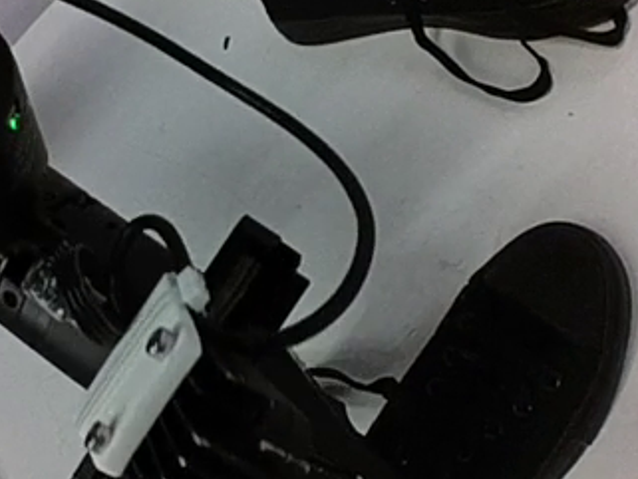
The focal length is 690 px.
**Question:** Which one's further back, the point at (448,44) or the point at (635,98)?
[A] the point at (635,98) [B] the point at (448,44)
**Answer:** B

**Question:** How far apart are the point at (493,6) and the point at (617,10) in real space, point to point?
[A] 34mm [B] 76mm
**Answer:** B

**Question:** What's the distance to the point at (493,6) from the camera position?
[A] 553mm [B] 802mm [C] 381mm
**Answer:** C

